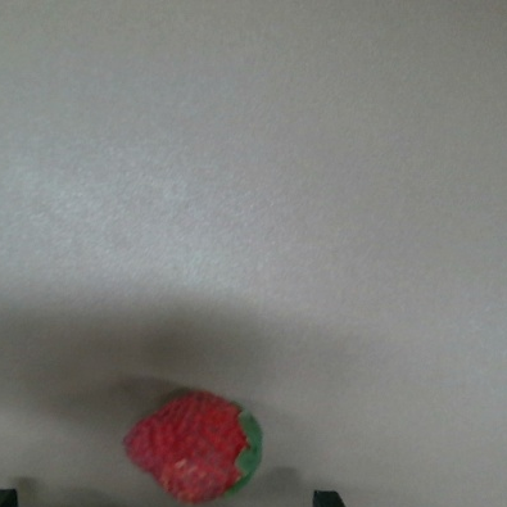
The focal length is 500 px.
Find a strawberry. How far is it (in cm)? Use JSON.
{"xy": [194, 448], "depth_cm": 13.7}
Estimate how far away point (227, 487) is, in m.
0.14
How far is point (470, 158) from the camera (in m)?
0.16
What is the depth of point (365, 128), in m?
0.15
